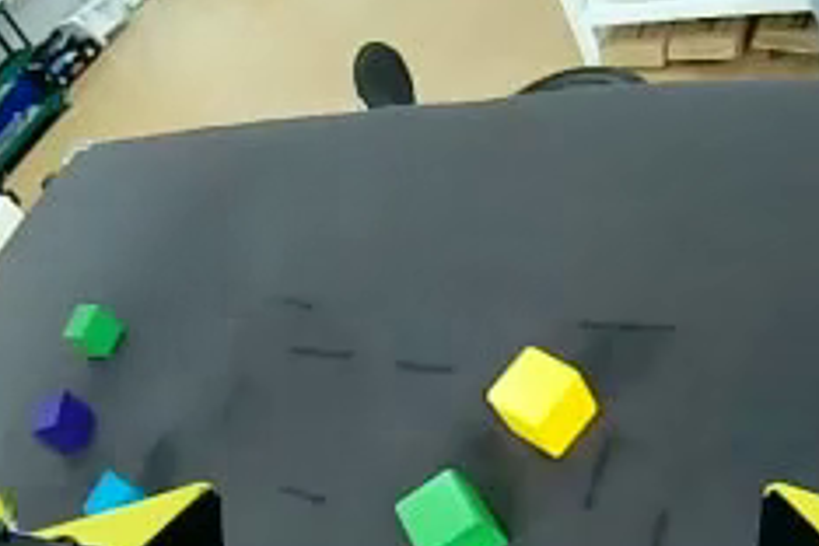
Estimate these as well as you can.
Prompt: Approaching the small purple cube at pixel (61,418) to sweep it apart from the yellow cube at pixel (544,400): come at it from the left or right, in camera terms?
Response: right

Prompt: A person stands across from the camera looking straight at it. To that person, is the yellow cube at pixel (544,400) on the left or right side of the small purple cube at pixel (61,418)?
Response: left

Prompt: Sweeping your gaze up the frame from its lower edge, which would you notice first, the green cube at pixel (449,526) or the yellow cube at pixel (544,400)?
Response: the green cube

